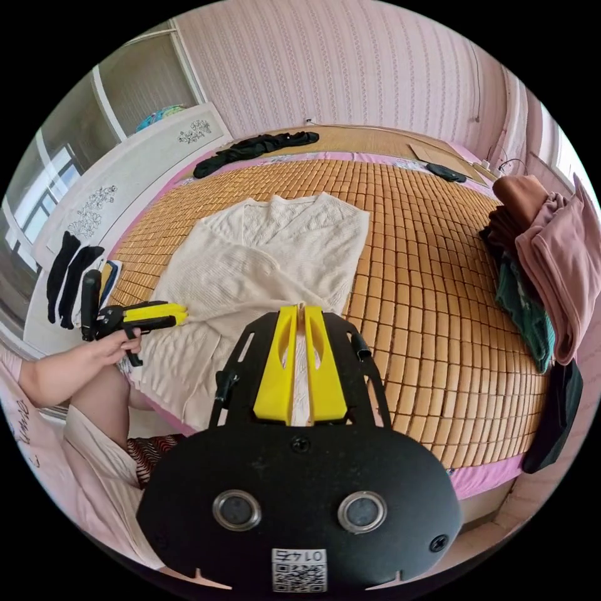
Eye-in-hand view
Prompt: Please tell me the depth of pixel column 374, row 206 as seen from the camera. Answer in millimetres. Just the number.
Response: 355

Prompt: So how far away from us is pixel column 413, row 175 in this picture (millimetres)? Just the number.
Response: 416

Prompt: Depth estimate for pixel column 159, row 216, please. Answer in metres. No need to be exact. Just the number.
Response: 0.61

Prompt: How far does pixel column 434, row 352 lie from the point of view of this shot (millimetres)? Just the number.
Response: 199

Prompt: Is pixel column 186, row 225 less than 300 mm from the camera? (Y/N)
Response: N

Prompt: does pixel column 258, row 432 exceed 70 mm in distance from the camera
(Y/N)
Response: N

